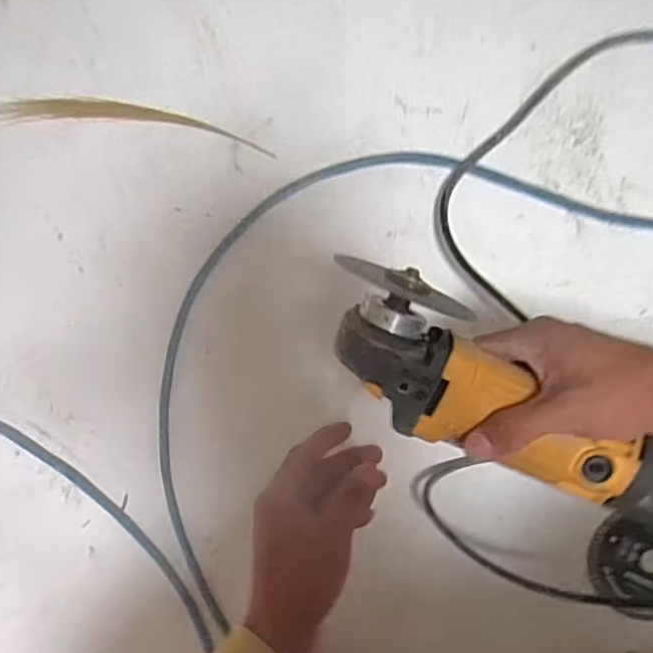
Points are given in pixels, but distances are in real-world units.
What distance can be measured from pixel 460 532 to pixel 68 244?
16.77 inches

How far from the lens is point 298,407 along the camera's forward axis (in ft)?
1.776

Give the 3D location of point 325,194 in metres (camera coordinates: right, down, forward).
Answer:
(-0.003, -0.104, 0.553)

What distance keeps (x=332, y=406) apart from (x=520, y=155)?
252mm

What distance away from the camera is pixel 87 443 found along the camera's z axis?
547 millimetres

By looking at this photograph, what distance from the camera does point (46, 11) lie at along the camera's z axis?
0.589 meters

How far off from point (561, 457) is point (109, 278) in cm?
39.9

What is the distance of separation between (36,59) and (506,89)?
1.324 ft

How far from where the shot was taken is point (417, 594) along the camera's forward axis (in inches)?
20.39

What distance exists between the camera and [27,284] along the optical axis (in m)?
0.565

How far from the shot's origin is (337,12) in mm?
567

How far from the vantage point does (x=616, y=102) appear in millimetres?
544

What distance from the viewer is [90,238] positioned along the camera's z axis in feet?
1.857

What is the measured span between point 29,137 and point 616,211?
50.4 cm

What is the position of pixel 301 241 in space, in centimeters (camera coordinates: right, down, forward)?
(-2.3, -6.6, 55.0)

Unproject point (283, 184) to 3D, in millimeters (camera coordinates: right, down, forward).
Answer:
(-39, -114, 560)

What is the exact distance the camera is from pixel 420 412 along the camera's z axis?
372mm

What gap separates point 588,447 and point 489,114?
0.298 m
